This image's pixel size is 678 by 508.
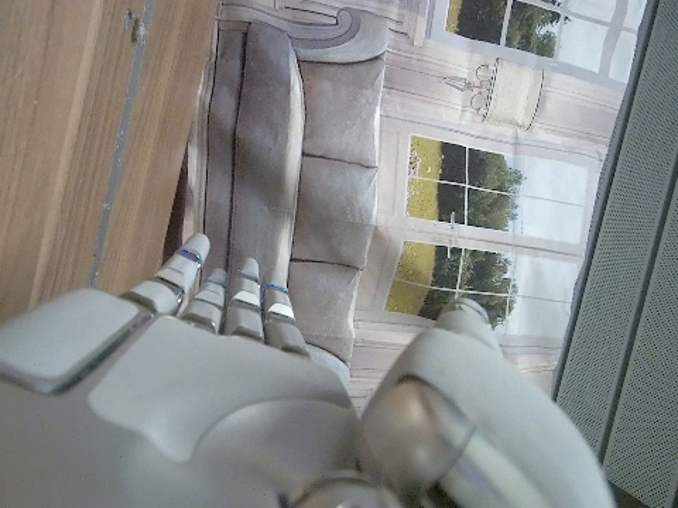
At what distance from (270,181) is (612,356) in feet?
4.580

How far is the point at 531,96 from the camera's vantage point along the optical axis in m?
0.701

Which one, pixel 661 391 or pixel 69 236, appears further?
pixel 661 391

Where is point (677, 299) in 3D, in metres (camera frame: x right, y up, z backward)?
(1.090, -0.141, -1.160)

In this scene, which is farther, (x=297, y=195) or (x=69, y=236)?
(x=297, y=195)

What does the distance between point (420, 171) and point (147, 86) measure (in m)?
0.475

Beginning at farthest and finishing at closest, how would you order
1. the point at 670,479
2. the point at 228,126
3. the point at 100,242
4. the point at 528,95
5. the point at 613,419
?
1. the point at 613,419
2. the point at 670,479
3. the point at 528,95
4. the point at 228,126
5. the point at 100,242

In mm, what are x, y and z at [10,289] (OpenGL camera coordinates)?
(-206, -21, -173)

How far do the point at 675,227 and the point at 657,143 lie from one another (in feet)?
1.054

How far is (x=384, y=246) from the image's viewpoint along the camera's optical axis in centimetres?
60.9

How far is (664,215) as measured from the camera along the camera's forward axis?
1244 mm

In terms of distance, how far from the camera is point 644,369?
1182 millimetres

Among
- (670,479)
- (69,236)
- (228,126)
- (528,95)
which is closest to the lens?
(69,236)

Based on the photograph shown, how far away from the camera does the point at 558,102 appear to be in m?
0.717

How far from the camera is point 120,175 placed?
0.958ft

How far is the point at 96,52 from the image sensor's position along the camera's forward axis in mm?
211

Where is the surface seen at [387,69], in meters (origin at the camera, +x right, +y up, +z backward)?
(0.086, 0.318, -0.613)

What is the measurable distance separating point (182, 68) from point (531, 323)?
0.787 m

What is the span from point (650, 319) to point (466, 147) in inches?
41.05

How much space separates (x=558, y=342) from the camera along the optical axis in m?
0.751

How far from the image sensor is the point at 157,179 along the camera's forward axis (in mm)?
408

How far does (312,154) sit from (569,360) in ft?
4.556

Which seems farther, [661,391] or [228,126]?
[661,391]
